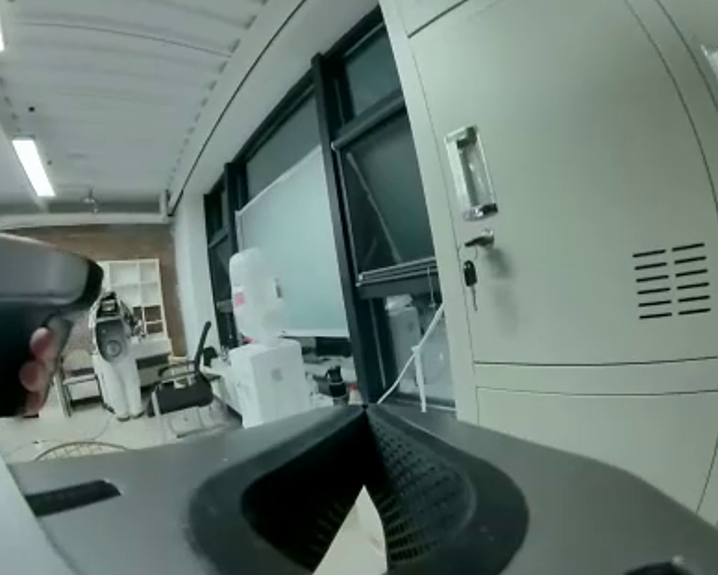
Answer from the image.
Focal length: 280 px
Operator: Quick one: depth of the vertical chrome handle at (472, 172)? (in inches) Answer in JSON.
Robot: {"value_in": 11.4}
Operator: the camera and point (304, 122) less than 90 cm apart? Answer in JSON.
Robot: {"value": false}
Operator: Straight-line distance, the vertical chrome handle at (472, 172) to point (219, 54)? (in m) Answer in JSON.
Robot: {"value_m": 2.466}
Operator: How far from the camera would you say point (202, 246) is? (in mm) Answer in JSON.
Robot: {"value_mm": 3516}
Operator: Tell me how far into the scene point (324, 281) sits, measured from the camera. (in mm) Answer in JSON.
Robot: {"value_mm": 1867}
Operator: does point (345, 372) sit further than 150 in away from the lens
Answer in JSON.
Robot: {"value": false}
